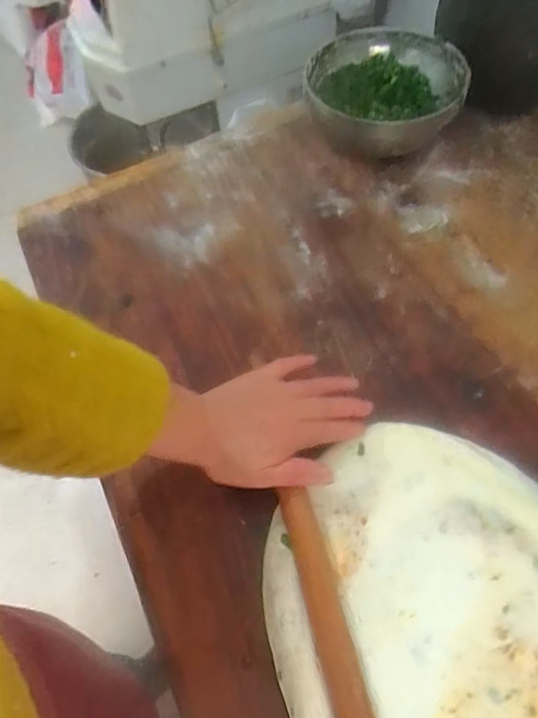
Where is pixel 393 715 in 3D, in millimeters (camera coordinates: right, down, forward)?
(88, 253, 364)

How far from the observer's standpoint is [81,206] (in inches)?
27.12

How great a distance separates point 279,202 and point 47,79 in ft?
6.963

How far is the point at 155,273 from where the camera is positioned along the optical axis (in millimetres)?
619

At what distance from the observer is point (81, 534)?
127.9cm

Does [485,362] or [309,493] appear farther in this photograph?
[485,362]

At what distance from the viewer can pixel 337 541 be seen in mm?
423

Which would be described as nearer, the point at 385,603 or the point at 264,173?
the point at 385,603

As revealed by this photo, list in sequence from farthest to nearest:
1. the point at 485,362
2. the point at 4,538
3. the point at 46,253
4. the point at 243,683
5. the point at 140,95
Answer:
the point at 4,538 > the point at 140,95 > the point at 46,253 > the point at 485,362 > the point at 243,683

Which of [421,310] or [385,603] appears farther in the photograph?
[421,310]

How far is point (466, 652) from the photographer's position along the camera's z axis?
37.7cm

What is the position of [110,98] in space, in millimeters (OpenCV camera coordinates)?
(-391, -644, 1189)

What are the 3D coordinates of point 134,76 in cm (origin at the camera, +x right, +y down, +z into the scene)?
(-30.3, -63.5, 108.0)

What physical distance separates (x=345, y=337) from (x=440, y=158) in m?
0.314

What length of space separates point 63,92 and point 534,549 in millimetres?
2444

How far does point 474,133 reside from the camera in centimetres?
68.3

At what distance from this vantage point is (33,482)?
1.309 m

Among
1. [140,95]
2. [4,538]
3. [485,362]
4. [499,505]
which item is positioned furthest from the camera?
[4,538]

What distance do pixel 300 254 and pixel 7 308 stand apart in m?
0.382

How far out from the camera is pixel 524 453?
468 millimetres

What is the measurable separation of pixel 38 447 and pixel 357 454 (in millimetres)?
269

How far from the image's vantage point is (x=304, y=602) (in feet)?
1.293

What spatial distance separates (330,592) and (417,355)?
9.85 inches
